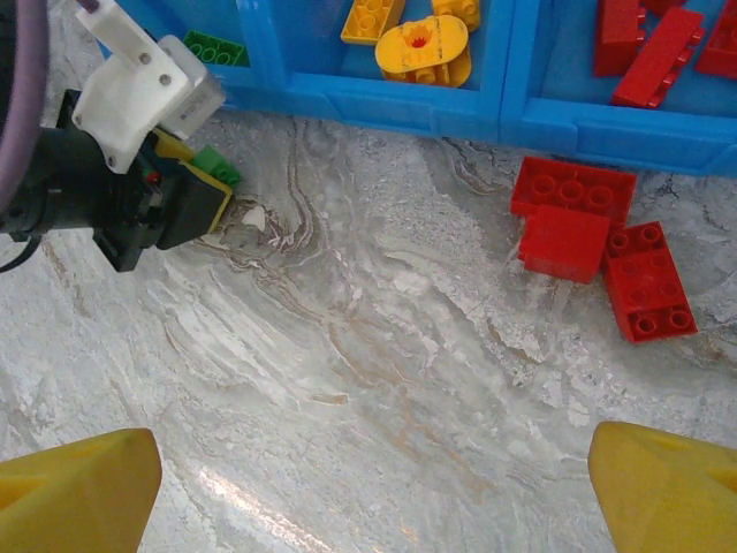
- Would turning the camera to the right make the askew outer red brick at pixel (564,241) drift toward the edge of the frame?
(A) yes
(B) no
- B
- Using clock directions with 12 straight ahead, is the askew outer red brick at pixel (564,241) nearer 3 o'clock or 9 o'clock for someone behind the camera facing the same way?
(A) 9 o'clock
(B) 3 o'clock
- B
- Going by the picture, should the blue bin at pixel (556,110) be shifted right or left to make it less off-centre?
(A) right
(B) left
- B
